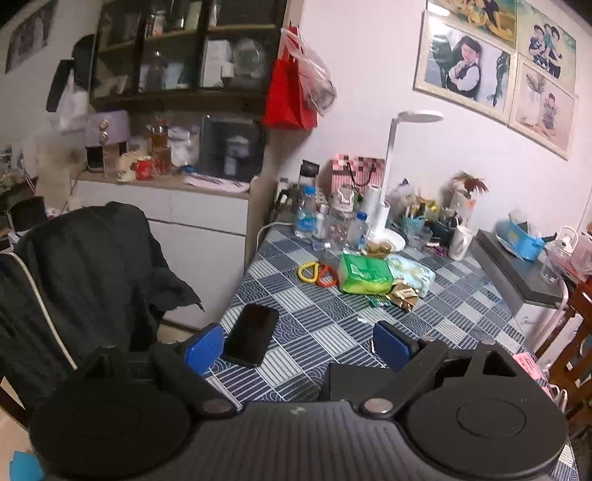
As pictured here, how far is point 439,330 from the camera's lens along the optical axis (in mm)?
622

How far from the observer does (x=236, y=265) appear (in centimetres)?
106.9

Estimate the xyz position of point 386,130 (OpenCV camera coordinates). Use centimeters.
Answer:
(39.6, -57.4, 108.6)

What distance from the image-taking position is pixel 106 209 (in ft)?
1.417

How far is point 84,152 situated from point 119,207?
1.052 metres

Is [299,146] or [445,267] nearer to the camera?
[445,267]

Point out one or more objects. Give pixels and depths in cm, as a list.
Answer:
- white mug (461, 242): 92.9 cm
- pale blue packet (414, 274): 73.7 cm
- black phone (252, 335): 53.0 cm
- green packet (365, 274): 69.5 cm
- blue checked cloth (333, 326): 59.8 cm
- white desk lamp (389, 240): 91.6 cm

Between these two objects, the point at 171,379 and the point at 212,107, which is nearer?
the point at 171,379

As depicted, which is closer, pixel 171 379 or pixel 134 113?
pixel 171 379

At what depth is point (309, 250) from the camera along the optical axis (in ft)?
2.861

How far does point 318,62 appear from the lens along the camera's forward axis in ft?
2.372

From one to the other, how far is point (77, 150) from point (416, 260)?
1.693 m

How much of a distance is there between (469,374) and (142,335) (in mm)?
531

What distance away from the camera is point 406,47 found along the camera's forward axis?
0.870 metres

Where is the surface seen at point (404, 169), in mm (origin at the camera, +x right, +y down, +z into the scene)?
(496, -418, 1161)

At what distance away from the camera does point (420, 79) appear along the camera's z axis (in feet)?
3.074

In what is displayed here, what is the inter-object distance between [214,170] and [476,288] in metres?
1.071

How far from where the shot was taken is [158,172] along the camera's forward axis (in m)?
0.989
